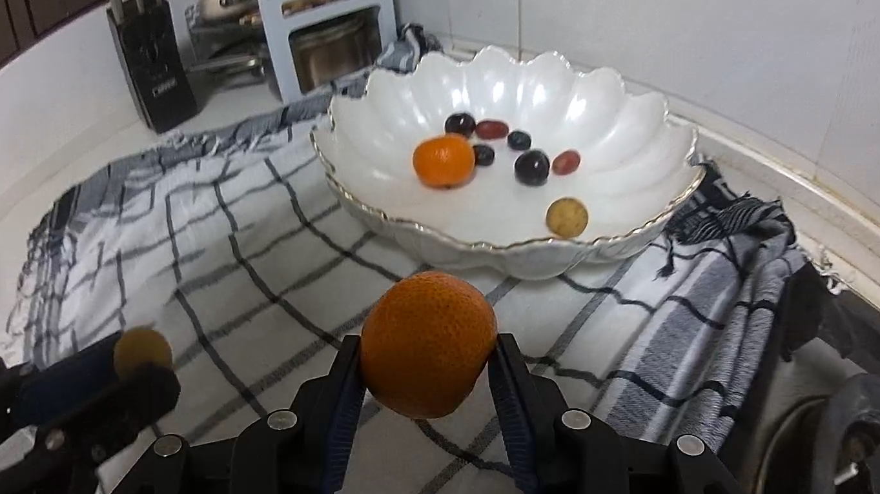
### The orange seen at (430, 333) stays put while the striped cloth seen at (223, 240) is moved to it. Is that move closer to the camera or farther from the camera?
closer

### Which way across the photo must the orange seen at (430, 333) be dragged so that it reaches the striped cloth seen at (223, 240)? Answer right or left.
left

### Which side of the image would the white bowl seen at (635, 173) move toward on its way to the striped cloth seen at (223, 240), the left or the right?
left

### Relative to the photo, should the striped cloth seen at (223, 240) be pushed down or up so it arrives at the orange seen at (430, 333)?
down

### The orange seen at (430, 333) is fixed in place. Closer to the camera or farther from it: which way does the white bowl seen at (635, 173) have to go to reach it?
closer

